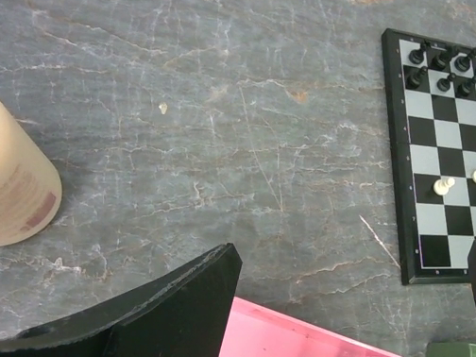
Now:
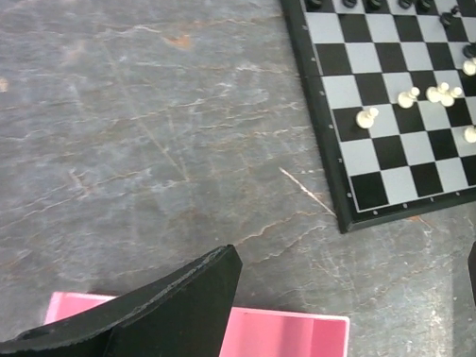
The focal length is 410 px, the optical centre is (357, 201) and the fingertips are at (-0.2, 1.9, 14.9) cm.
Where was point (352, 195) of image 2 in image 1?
[419, 252]
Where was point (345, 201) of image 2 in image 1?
[412, 256]
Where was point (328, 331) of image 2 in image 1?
out of view
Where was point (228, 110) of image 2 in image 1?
[325, 158]
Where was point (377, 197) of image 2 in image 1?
[441, 258]
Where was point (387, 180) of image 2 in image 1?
[452, 245]
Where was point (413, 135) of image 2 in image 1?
out of view
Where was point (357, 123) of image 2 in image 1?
[433, 189]
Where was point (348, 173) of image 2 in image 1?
[418, 231]
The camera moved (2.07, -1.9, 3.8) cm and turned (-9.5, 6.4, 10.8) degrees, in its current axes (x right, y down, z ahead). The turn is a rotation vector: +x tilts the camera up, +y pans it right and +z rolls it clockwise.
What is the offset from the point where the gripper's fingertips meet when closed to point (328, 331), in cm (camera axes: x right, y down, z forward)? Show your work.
Same point in image 1: out of view, so can't triangulate
Estimated depth ~ 29.6 cm
Right of the camera = (x - centre x) * depth / focal length = (328 - 357) * 29.6 / 410 = -2.1 cm
Down from the camera = (y - centre y) * depth / focal length = (331 - 201) * 29.6 / 410 = 9.4 cm
Offset = (right, down, depth) - fingertips = (-2.1, 9.4, 29.6) - (-0.2, 1.9, 14.9) = (-1.9, 7.5, 14.7) cm
If I closed now, would that point be between the fingertips? no
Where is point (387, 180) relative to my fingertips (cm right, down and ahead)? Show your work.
Same point in image 1: (452, 245)
Lens distortion: small
Without the rotation = (452, 245) rotated by (9.5, -6.4, -10.8) degrees = (405, 163)
Parallax in x = 405 - 387 = 18 px
Pixels from centre = 405 - 357 = 48 px
Depth = (focal length * move right - pixels from centre * move ahead) / parallax = (410 * 2.07 - 48 * 3.8) / 18 = (848.7 - 182.4) / 18 = 666.3 / 18 = 37.0 cm
Right of the camera = (x - centre x) * depth / focal length = (387 - 357) * 37.0 / 410 = 2.7 cm
Down from the camera = (y - centre y) * depth / focal length = (180 - 201) * 37.0 / 410 = -1.9 cm
Offset = (right, down, depth) - fingertips = (2.7, -1.9, 37.0) - (-0.2, 1.9, 14.9) = (2.9, -3.8, 22.1) cm
If I closed now, would that point be between the fingertips? no
